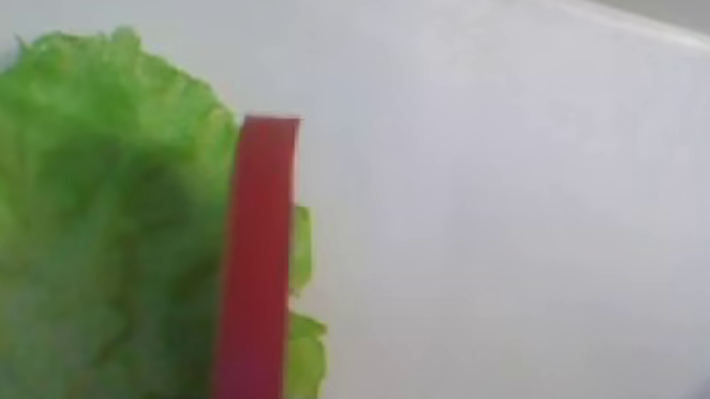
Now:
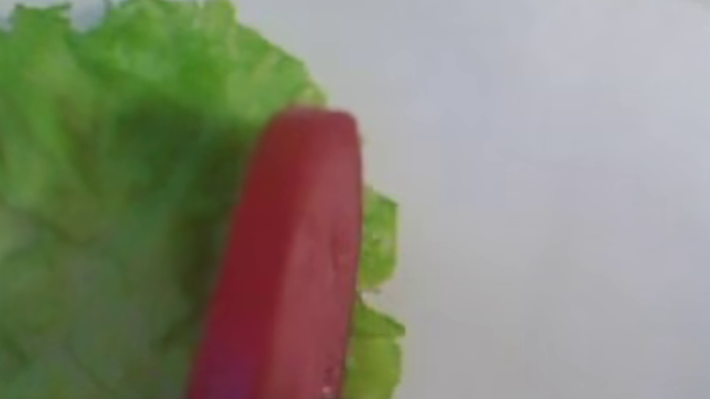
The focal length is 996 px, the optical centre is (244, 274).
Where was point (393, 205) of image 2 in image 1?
[305, 210]
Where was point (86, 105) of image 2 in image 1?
[10, 140]
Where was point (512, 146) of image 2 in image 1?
[412, 148]
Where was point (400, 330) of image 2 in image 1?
[321, 329]
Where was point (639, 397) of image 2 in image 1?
[552, 373]
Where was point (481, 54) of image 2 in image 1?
[375, 66]
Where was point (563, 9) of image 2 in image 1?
[445, 19]
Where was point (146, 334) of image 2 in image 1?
[83, 352]
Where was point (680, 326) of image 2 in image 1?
[582, 303]
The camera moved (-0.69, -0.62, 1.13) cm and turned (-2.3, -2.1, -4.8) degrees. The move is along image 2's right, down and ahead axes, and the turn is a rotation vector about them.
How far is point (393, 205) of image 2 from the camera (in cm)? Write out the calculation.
In image 1: (305, 210)
Lens distortion: small
Without the rotation = (305, 210) rotated by (2.3, 2.1, 4.8) degrees = (349, 176)
Parallax in x = 349 - 393 = -44 px
Pixels from centre = 349 - 244 = 105 px
Depth = (focal length * move right - pixels from centre * move ahead) / parallax = (996 * (-0.69) - 105 * 1.13) / (-44) = (-687.24 - 118.65) / (-44) = -805.89 / (-44) = 18.3 cm
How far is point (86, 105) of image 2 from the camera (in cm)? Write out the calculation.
In image 1: (10, 140)
Lens distortion: small
Without the rotation = (10, 140) rotated by (2.3, 2.1, 4.8) degrees = (60, 83)
Parallax in x = 60 - 86 = -26 px
Pixels from centre = 60 - 244 = -184 px
Depth = (focal length * move right - pixels from centre * move ahead) / parallax = (996 * (-0.69) - (-184) * 1.13) / (-26) = (-687.24 - (-207.92)) / (-26) = -479.32 / (-26) = 18.4 cm
